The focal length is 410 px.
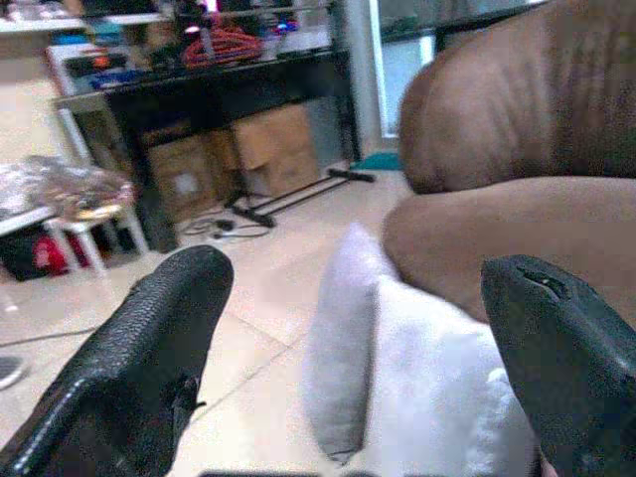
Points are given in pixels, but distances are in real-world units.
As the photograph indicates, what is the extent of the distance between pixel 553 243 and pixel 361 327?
0.940 ft

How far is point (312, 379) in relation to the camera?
73.1 centimetres

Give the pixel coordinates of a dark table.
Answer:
[199,89]

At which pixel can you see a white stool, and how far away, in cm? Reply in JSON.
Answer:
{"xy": [84, 225], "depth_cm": 146.8}

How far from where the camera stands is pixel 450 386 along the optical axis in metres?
0.43

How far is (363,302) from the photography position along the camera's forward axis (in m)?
0.61

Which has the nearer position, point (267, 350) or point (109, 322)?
point (109, 322)

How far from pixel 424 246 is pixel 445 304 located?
139 mm

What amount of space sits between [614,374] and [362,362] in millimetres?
587

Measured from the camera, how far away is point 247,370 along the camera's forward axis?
95.8cm

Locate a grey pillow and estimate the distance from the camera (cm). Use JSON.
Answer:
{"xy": [416, 387], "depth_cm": 47.0}

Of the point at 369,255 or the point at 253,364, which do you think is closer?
the point at 369,255

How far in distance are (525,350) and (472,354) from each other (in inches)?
14.68

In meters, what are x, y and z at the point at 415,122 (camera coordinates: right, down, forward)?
(0.184, -0.229, 0.800)

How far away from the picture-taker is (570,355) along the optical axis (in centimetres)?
6.9

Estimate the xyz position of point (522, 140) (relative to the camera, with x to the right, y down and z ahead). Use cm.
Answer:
(40.5, -19.9, 82.0)

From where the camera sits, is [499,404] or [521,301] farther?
[499,404]

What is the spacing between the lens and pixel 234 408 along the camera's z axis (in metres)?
0.86

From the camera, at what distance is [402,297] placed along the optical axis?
1.754 feet

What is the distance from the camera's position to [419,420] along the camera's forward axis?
0.46m
